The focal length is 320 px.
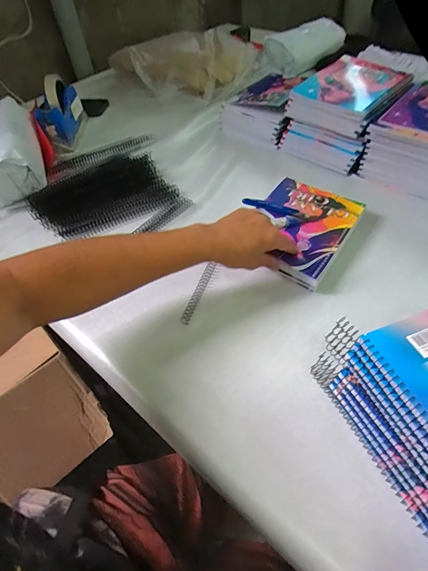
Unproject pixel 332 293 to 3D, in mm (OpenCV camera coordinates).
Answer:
(166, 11, 451)

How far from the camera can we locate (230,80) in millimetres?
818

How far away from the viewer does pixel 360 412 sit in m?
0.32

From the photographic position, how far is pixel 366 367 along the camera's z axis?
0.980 ft

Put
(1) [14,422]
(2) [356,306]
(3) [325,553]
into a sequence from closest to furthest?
(3) [325,553] → (2) [356,306] → (1) [14,422]

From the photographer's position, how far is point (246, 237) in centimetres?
37.7

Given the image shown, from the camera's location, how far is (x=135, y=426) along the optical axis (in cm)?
96.8

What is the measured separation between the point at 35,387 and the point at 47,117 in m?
0.53

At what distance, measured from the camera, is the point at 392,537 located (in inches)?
10.87

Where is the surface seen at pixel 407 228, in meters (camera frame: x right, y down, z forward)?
(0.325, -0.096, 0.542)

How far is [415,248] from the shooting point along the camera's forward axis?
515mm

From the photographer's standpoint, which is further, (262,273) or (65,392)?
(65,392)

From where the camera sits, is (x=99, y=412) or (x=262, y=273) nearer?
(x=262, y=273)

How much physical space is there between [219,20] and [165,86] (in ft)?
2.79

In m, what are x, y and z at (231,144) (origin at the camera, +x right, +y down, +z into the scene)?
(0.039, -0.307, 0.704)

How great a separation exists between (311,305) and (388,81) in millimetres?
478

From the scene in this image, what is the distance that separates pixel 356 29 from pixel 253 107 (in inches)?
78.57

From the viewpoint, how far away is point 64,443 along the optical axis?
52.9cm

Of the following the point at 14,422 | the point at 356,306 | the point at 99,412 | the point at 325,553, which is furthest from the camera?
the point at 99,412

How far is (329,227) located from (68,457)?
557 millimetres

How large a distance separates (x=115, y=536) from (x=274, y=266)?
1.248ft

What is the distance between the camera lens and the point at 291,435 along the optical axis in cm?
33.9

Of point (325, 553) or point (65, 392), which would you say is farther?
point (65, 392)
